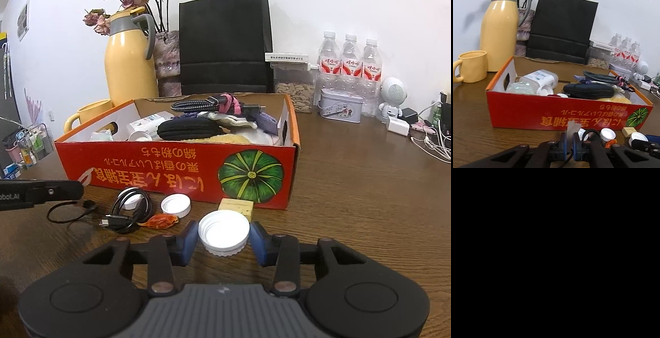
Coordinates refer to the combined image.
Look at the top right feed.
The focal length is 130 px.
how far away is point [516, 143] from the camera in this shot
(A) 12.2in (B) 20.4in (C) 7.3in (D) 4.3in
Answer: C
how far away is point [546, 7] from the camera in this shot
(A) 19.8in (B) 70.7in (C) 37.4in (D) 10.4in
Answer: A
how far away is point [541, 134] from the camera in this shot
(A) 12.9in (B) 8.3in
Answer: B
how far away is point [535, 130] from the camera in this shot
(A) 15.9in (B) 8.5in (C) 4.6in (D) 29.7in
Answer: B
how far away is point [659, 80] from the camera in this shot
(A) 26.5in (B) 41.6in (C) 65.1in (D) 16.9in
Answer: A
